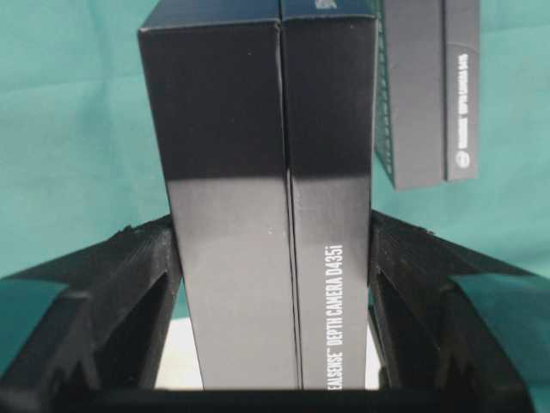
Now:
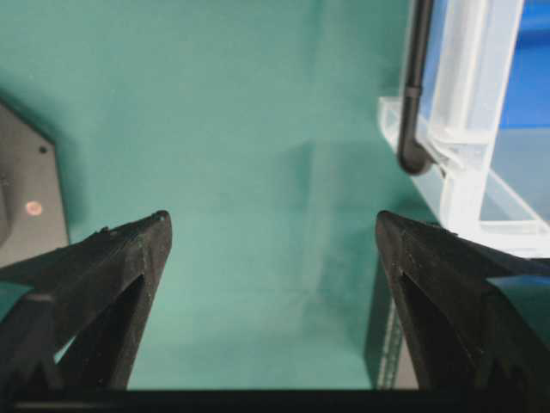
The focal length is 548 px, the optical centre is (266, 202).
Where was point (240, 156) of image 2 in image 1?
out of view
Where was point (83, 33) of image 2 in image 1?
out of view
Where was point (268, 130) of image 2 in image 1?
out of view
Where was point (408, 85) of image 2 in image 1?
out of view
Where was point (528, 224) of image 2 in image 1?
out of view
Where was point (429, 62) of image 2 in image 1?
out of view
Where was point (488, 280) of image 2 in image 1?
on the gripper
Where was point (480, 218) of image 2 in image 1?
out of view
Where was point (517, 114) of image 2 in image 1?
out of view
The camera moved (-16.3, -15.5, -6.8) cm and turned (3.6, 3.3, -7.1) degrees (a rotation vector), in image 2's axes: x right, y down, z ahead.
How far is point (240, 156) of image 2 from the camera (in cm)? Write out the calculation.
Same point in image 1: out of view, so can't triangulate
Estimated depth ≈ 40.7 cm
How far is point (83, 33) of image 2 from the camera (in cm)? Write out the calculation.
Same point in image 1: out of view, so can't triangulate
Estimated depth ≈ 36.3 cm
